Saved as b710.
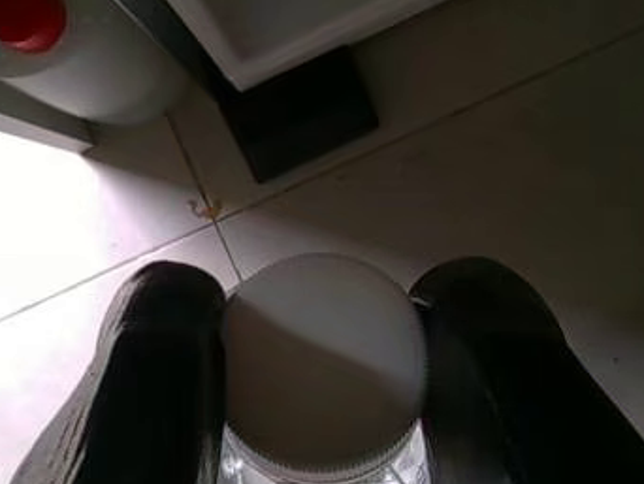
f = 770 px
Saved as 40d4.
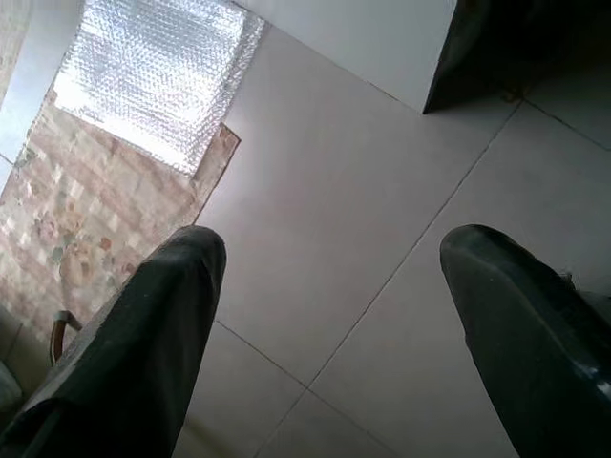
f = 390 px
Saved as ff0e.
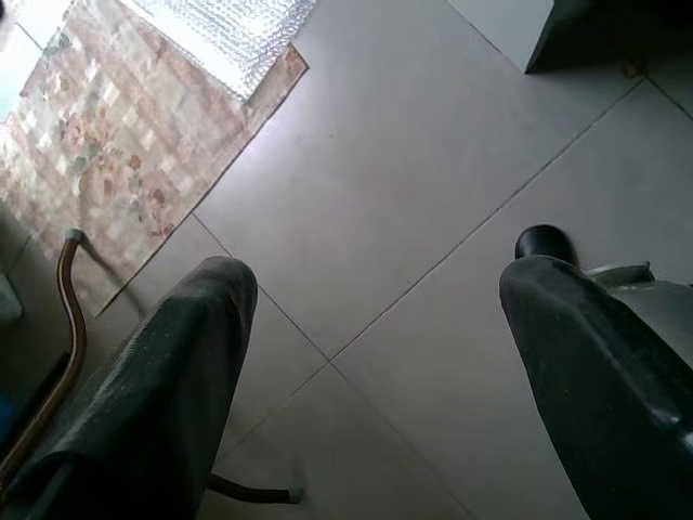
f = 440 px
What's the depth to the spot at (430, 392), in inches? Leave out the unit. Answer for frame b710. 3.5
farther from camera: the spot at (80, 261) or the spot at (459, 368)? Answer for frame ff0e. spot at (80, 261)
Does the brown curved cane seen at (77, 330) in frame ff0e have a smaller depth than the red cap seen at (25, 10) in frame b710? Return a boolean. false
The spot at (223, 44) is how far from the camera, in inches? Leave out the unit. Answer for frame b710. 18.3
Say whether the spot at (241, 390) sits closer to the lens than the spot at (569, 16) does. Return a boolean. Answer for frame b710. true
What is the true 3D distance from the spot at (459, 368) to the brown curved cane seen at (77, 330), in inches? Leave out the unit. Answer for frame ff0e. 25.3
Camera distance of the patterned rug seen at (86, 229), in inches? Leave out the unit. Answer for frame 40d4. 30.5
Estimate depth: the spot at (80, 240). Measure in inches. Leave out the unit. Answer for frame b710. 26.2
